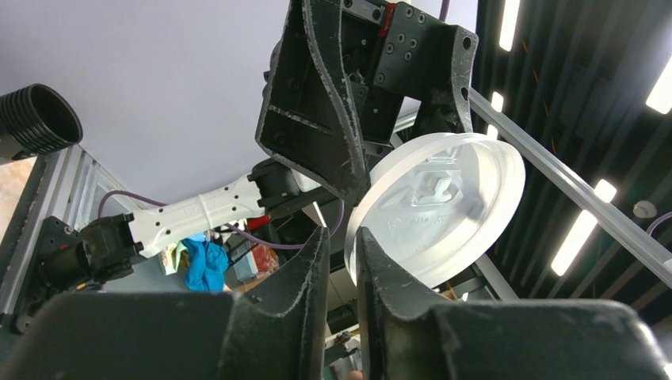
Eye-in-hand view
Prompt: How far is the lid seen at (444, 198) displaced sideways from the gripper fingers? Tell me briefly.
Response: From here, 5.0 cm to the right.

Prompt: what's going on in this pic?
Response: A round, whitish translucent plastic lid is held up in front of black gripper fingers, with a white and black robot arm and some clutter behind it.

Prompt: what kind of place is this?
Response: indoor robot workspace

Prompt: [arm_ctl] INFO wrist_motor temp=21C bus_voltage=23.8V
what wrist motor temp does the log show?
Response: 21 C

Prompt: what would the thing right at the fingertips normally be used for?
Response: It's normally used to cover a container.

